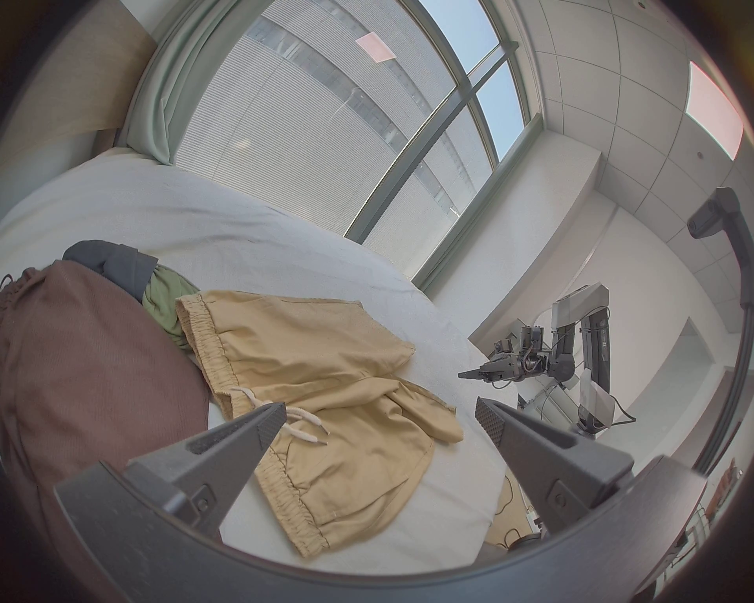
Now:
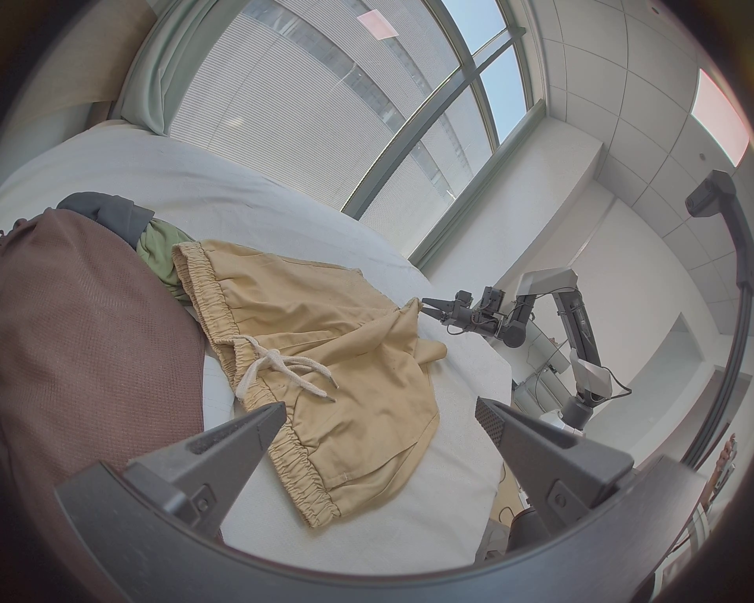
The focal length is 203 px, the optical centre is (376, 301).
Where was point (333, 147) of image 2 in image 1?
[336, 172]
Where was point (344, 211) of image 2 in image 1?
[348, 235]
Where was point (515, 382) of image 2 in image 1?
[523, 398]
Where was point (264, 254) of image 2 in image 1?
[263, 298]
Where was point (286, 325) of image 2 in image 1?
[283, 376]
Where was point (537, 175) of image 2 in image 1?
[539, 189]
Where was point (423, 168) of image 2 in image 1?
[427, 187]
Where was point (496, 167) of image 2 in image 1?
[497, 184]
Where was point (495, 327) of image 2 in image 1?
moved
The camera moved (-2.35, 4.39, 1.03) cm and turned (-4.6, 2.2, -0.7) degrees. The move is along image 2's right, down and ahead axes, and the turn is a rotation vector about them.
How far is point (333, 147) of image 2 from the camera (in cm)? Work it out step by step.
Same point in image 1: (336, 172)
Lens distortion: too large to triangulate
Depth ≈ 111.1 cm
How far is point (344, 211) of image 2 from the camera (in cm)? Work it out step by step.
Same point in image 1: (348, 235)
Lens distortion: small
With the camera's turn undone = (348, 235) rotated by (4.6, -2.2, 0.7) degrees = (340, 216)
Parallax in y = 216 - 211 = 5 px, too small to triangulate
Depth ≈ 150.1 cm
